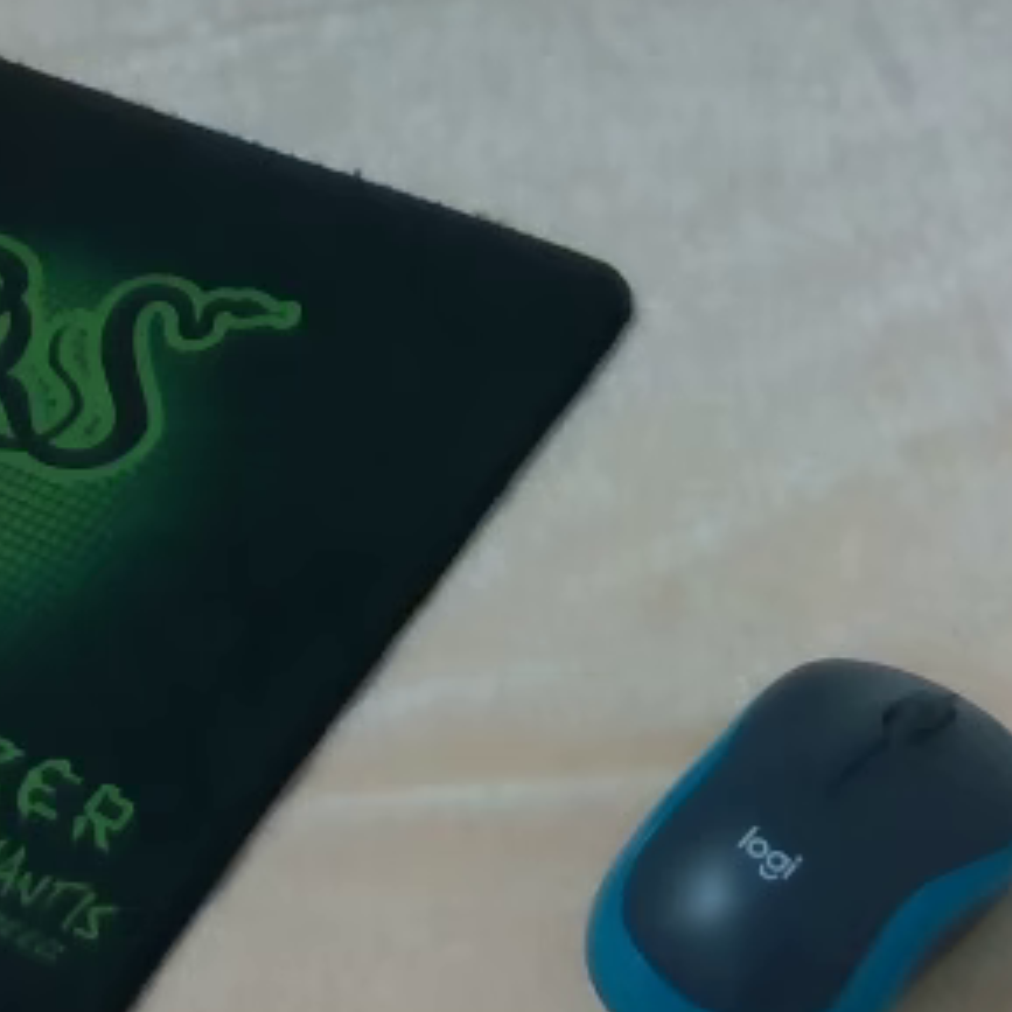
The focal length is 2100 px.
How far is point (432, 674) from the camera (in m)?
0.45
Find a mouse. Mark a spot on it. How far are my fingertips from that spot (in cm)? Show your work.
Where the fingertips would meet: at (469, 1000), depth ≈ 12.0 cm
Mouse: at (856, 824), depth ≈ 37.3 cm
Ahead = object depth - fingertip depth = 37.3 - 12.0 = 25.3 cm
Right of the fingertips ≈ 7.8 cm
Down from the fingertips ≈ 3.4 cm
Distance = sqrt(ahead^2 + right^2 + down^2) = sqrt(25.3^2 + 7.8^2 + 3.4^2) = 26.7 cm
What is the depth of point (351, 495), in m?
0.48
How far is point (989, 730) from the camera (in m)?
0.40
